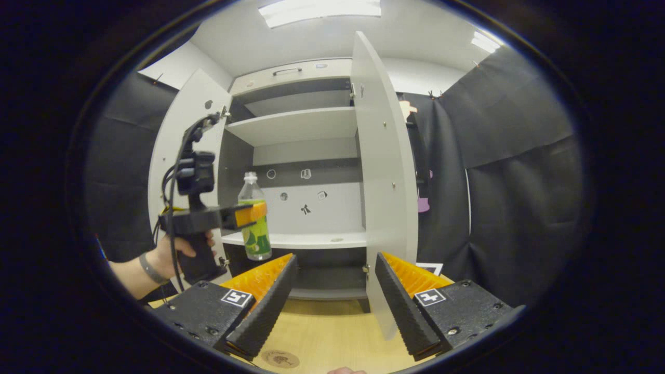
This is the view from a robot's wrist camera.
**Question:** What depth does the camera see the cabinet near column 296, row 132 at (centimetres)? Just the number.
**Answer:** 61.7

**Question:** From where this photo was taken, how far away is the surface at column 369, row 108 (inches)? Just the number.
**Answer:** 11.2

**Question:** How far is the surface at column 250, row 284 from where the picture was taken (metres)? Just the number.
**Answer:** 0.086

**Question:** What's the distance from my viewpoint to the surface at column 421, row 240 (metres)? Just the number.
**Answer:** 0.897

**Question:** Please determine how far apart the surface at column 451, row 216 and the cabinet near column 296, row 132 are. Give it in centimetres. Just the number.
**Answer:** 103.4

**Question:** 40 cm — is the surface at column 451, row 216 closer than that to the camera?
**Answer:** no

